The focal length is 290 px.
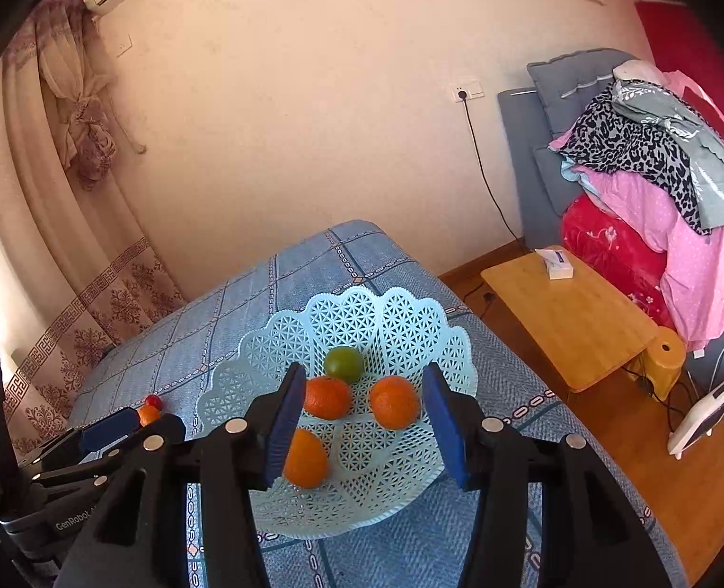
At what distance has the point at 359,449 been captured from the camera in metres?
0.191

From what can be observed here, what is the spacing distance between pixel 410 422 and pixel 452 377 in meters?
0.041

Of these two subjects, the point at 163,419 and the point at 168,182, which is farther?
the point at 168,182

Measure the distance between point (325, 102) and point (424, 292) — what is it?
39.37 inches

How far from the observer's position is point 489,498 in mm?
50

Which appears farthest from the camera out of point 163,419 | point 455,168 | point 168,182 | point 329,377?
point 455,168

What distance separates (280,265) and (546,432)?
0.490 m

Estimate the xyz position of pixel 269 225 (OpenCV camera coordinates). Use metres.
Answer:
(-0.383, -0.282, 1.136)

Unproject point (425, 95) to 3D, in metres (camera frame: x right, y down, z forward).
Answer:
(0.269, -0.840, 1.003)

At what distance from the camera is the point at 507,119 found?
106.7 centimetres

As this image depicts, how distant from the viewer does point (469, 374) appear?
0.515ft

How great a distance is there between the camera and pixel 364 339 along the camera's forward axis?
10.56 inches

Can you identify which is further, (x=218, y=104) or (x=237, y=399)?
(x=218, y=104)

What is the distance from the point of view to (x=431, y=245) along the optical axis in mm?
1348

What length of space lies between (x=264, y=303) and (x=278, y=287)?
0.037m

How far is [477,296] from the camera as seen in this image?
3.843 ft

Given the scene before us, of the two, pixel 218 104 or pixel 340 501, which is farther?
pixel 218 104

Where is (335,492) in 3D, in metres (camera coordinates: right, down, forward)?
(-0.018, 0.133, 0.162)

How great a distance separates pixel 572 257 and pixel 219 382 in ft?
3.730

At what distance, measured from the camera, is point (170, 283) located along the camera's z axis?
1075mm

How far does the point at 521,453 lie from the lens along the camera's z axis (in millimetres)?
62

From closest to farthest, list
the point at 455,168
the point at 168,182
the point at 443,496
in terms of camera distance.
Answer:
the point at 443,496 < the point at 168,182 < the point at 455,168

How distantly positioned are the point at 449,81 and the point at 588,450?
1380 millimetres
